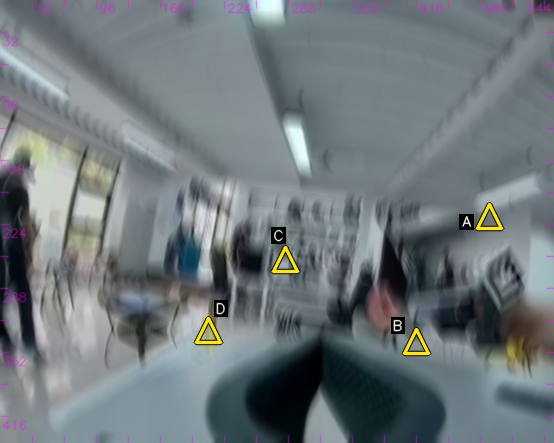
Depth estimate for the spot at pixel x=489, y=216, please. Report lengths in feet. 10.4 feet
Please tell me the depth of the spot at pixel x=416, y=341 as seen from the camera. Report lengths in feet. 8.3 feet
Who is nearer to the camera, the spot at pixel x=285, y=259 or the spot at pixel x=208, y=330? the spot at pixel x=208, y=330
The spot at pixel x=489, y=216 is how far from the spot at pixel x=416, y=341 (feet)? 11.9 feet
